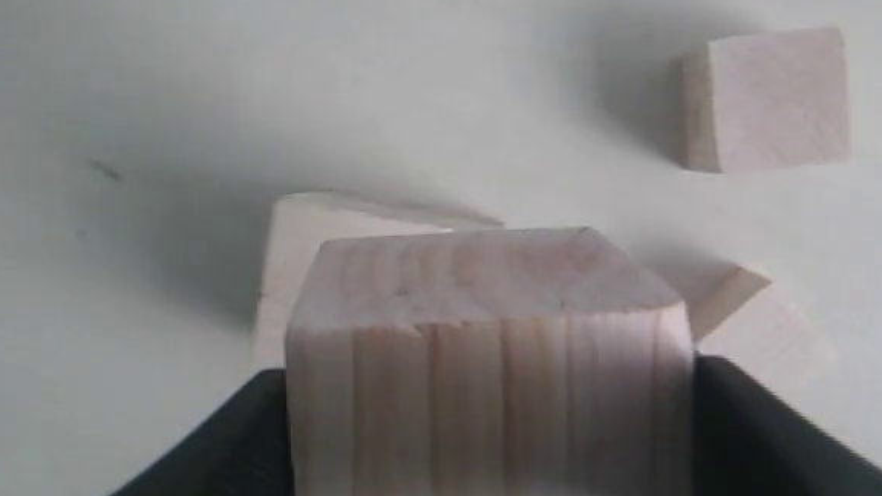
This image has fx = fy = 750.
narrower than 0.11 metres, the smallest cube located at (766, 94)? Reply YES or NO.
YES

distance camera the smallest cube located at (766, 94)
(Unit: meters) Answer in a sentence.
It's roughly 0.273 metres from the lens.

